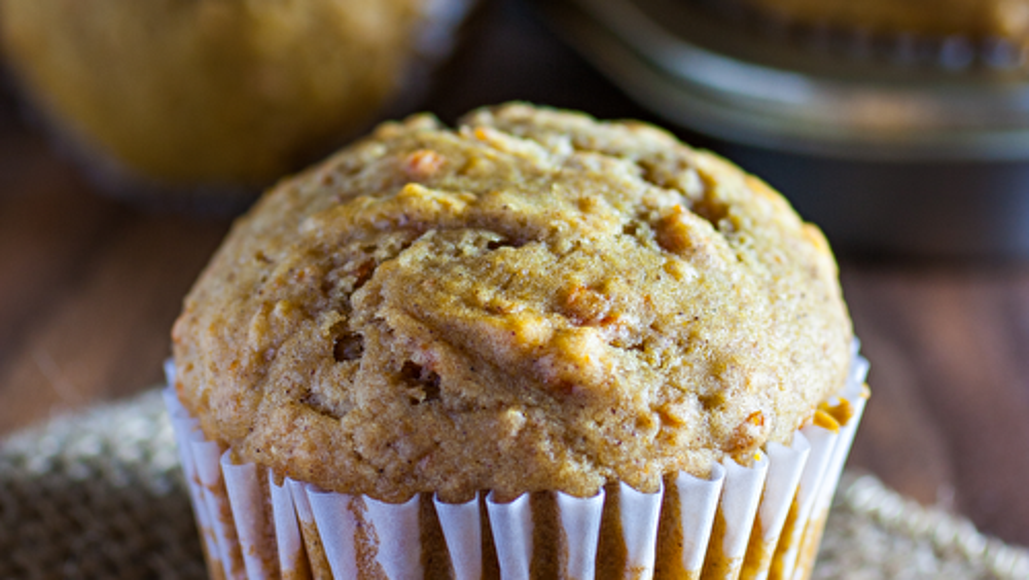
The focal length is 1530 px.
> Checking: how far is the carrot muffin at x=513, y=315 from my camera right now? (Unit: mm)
149 mm
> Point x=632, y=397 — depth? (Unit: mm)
149 mm
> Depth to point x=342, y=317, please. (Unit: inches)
6.1 in
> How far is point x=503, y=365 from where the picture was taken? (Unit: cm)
14.9 cm
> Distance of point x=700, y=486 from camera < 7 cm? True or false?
false
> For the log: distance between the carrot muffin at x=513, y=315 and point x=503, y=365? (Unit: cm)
0.5 cm
